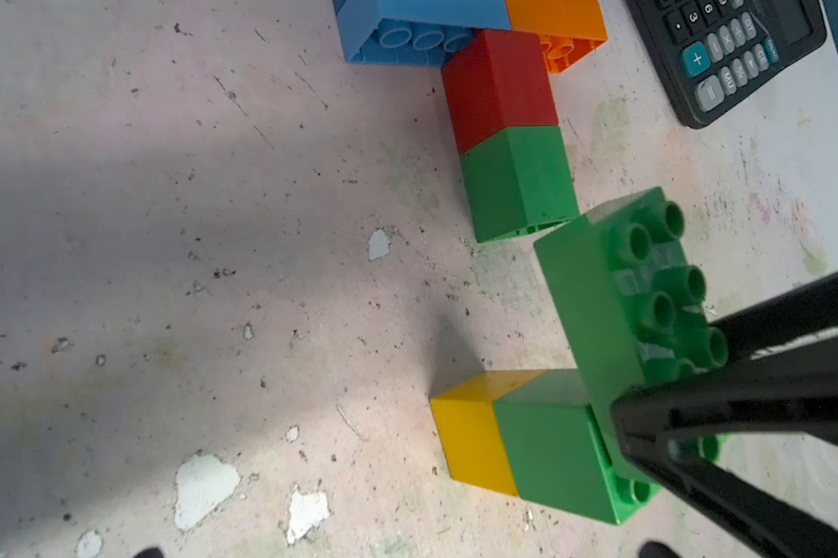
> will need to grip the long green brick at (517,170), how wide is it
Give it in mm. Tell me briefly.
The real width of the long green brick at (517,170) is roughly 44 mm.
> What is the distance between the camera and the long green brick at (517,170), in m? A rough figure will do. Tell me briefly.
Measured from the camera, the long green brick at (517,170) is 0.20 m away.
